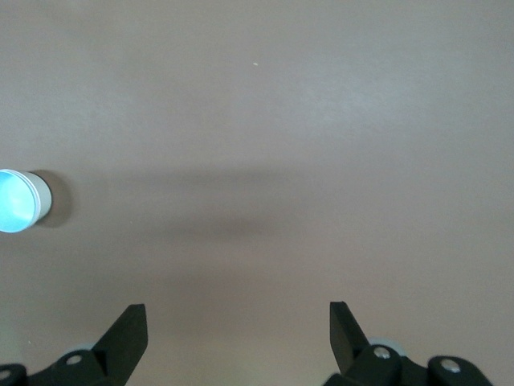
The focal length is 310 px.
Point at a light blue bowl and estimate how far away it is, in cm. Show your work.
Location: (24, 190)
Opposite edges: (25, 172), (25, 228)
Size in the image = 228 - 172 = 56 px
True size ≈ 10.7 cm
Depth = focal length · true size / size in the image = 310 · 10.7 / 56 = 59.2 cm
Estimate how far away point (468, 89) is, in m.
0.501
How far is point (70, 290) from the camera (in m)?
0.668
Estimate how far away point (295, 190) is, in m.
0.566
